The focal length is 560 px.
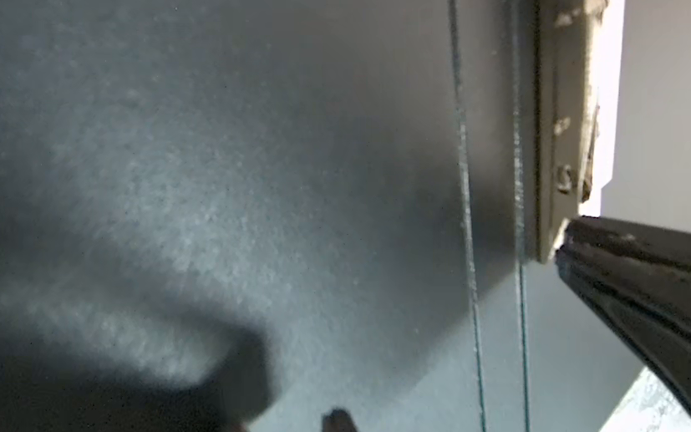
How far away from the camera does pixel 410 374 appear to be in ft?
0.434

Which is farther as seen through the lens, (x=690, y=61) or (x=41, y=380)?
(x=690, y=61)

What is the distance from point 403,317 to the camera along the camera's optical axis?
0.123 meters

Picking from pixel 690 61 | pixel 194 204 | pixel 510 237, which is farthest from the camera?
pixel 690 61

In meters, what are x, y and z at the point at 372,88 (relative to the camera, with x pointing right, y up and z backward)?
(0.004, 0.020, -0.094)

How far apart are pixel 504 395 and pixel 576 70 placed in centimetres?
8.8

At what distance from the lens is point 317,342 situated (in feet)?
0.349

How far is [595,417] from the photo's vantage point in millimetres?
231

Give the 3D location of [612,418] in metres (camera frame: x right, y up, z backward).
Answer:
(0.106, -0.074, -0.256)

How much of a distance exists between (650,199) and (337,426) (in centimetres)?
15.5

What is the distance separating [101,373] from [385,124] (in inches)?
2.27

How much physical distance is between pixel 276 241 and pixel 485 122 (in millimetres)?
55

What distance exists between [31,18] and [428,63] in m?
0.068

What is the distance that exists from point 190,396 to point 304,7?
58 millimetres

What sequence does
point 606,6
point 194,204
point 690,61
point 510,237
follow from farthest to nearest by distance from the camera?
point 690,61
point 510,237
point 606,6
point 194,204

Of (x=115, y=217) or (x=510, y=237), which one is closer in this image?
(x=115, y=217)

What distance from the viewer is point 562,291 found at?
17.6cm

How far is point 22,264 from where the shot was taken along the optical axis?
0.063 meters

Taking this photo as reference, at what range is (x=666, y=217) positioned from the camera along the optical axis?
0.221 meters

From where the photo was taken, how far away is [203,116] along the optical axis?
0.073 m

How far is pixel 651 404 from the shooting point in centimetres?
29.6

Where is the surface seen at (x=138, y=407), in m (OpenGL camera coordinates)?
(-0.030, -0.025, -0.083)

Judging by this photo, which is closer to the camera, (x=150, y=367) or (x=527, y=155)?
(x=150, y=367)
